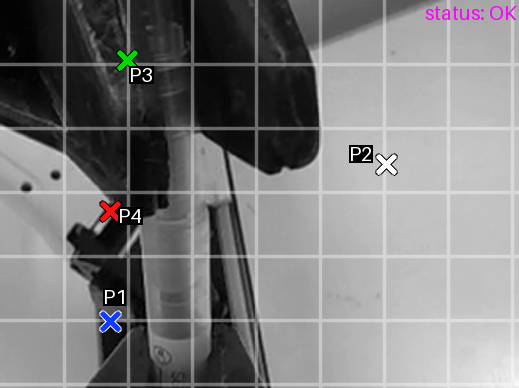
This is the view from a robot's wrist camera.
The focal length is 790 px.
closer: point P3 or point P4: Point P3.
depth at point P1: 622 mm.
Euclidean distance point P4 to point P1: 175 mm.
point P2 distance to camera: 627 mm.
